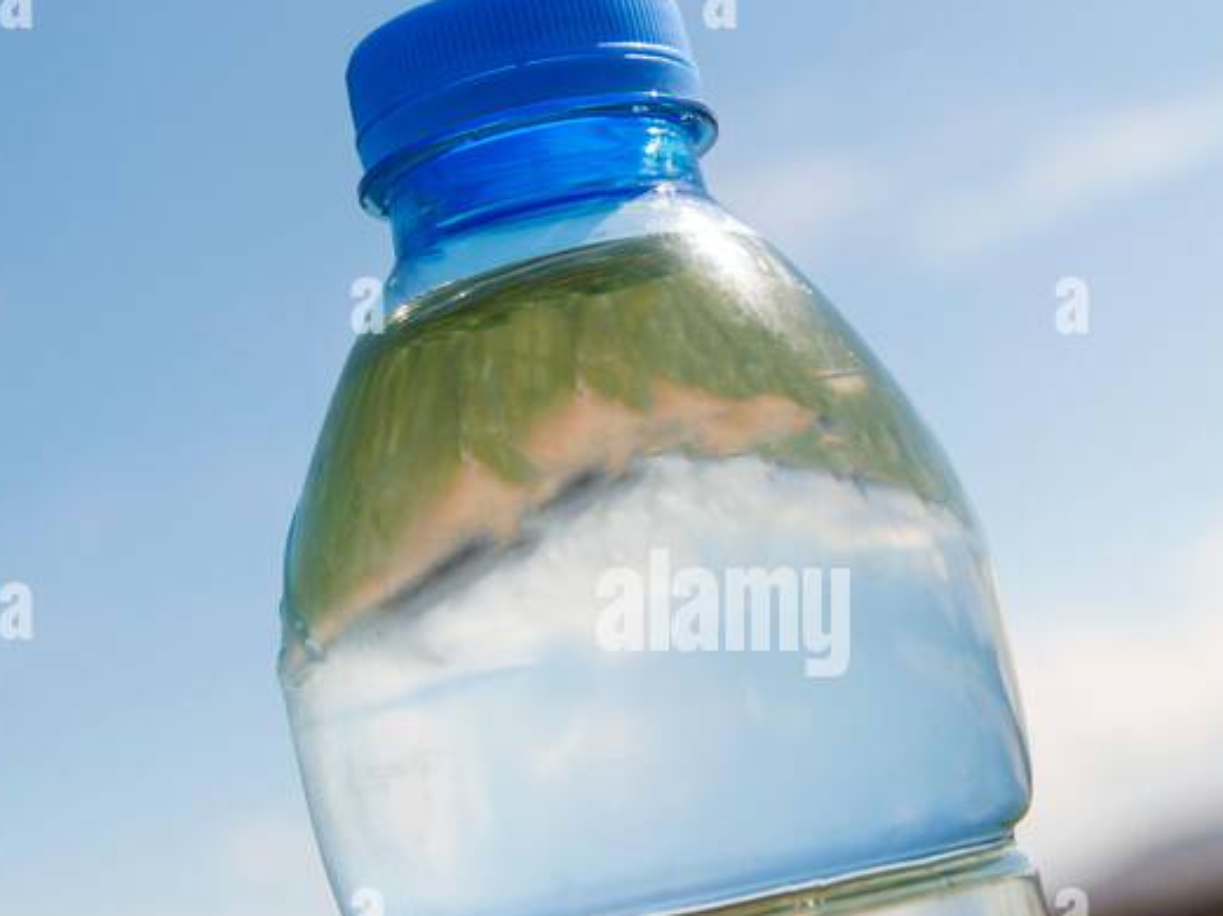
[request] Give me the depth of the plastic water bottle near (674, 823).
[reply] The distance from the camera to the plastic water bottle near (674, 823) comes out to 12.6in.
[request] How far do you reckon the blue bottle cap near (515, 64) is from the plastic water bottle near (674, 823)?
[reply] The segment joining the blue bottle cap near (515, 64) and the plastic water bottle near (674, 823) has a length of 2.9in.
[request] Estimate the distance from the camera to the blue bottle cap.
[reply] The blue bottle cap sits 11.4in from the camera.
